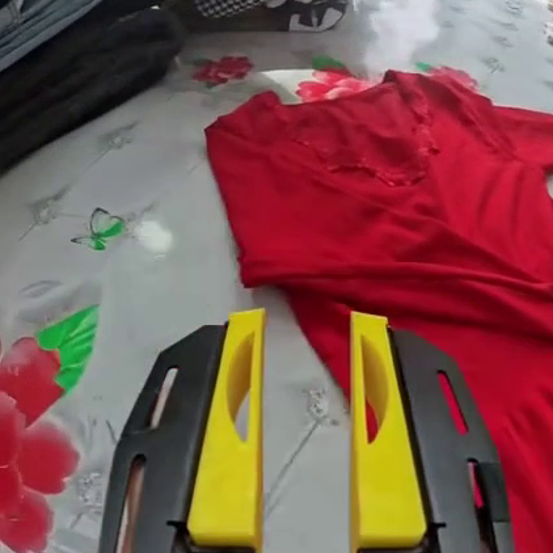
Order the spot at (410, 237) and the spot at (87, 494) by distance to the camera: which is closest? The spot at (87, 494)
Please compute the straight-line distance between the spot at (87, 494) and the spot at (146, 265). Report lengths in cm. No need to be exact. 20 cm
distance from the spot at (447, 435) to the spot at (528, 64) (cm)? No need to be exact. 73 cm
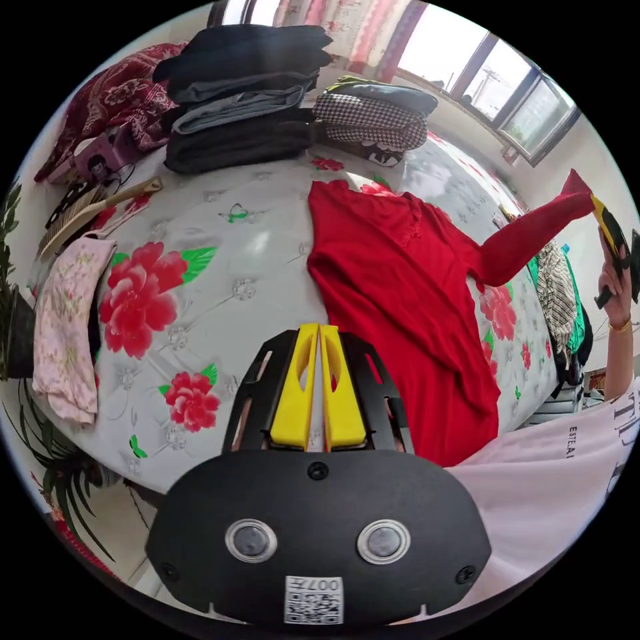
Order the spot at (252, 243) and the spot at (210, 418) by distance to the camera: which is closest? The spot at (210, 418)
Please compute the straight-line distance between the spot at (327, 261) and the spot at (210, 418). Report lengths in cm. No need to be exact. 27 cm
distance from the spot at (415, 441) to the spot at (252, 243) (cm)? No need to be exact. 40 cm
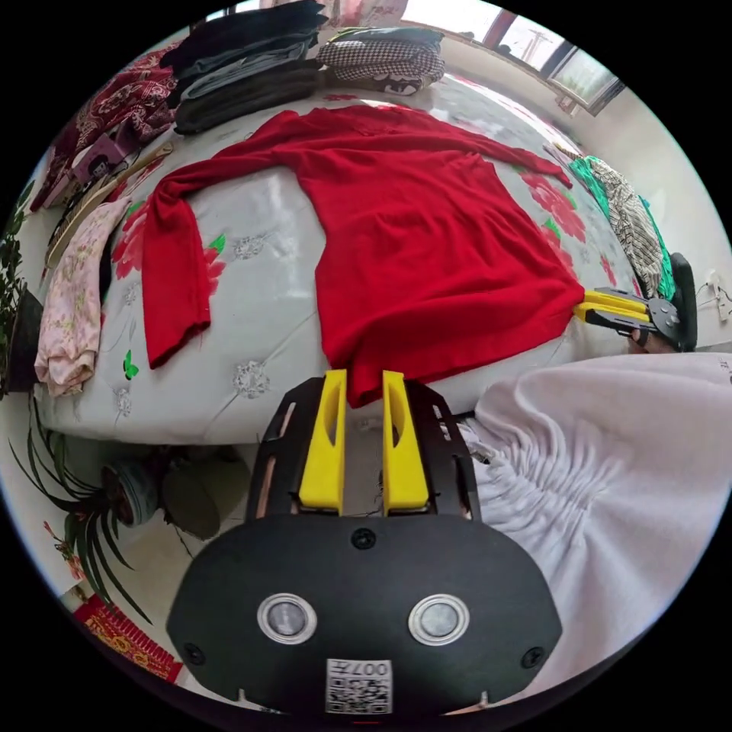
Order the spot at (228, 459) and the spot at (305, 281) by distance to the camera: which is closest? The spot at (305, 281)
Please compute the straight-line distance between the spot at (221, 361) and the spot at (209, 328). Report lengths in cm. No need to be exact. 4 cm
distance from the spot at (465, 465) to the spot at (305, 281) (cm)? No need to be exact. 19 cm
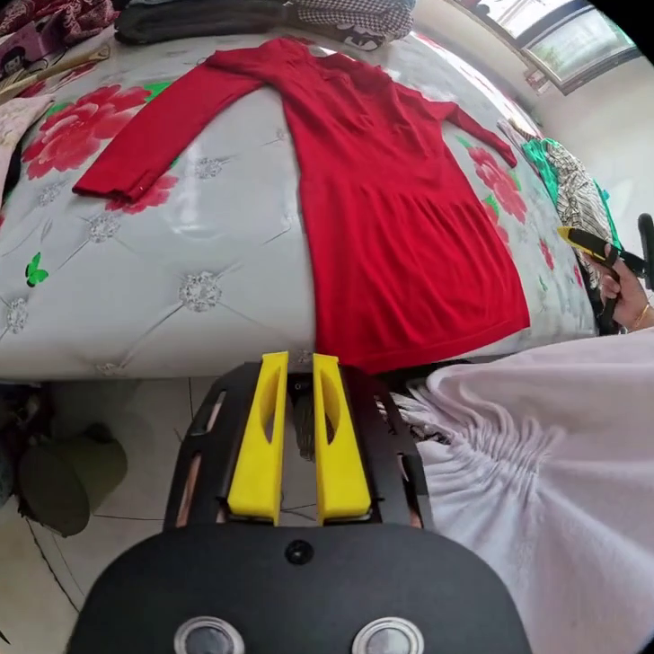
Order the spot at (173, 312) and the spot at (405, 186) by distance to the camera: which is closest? The spot at (173, 312)
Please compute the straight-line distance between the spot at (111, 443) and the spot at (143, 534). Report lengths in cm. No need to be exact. 44 cm
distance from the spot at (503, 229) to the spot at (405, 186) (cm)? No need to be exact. 25 cm
